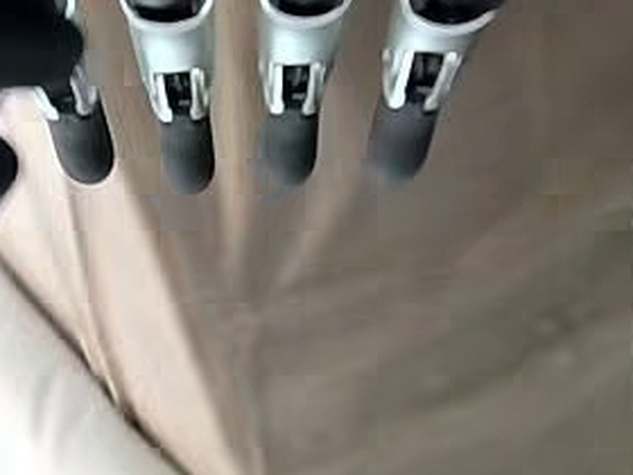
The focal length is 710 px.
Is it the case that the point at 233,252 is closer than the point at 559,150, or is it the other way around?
the point at 233,252

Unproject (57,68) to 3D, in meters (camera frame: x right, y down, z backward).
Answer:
(-0.025, -0.017, -0.068)

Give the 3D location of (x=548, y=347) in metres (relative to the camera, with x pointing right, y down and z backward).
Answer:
(0.156, 0.077, -0.519)

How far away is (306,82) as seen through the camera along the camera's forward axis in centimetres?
15.5

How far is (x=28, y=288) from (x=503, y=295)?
0.34m

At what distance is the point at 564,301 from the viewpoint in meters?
0.53

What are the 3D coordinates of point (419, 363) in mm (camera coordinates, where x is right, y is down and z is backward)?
(63, 79, -455)

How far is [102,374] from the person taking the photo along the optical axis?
445 millimetres

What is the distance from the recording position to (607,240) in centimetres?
55.4

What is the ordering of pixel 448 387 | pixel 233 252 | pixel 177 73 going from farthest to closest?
pixel 448 387, pixel 233 252, pixel 177 73

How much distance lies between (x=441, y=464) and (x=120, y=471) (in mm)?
204

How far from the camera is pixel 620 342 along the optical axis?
0.56 metres

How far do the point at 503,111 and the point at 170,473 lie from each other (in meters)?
0.31

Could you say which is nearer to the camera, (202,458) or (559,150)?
(202,458)

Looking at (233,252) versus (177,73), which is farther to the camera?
(233,252)

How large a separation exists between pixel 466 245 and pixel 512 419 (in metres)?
0.12

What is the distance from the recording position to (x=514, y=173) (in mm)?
501

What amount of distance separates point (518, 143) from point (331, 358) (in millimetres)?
196

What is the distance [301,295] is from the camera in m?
0.41

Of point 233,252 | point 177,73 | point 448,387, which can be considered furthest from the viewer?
point 448,387

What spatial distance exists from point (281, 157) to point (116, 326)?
0.890 feet

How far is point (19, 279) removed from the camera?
514mm

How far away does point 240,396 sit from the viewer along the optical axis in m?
0.39
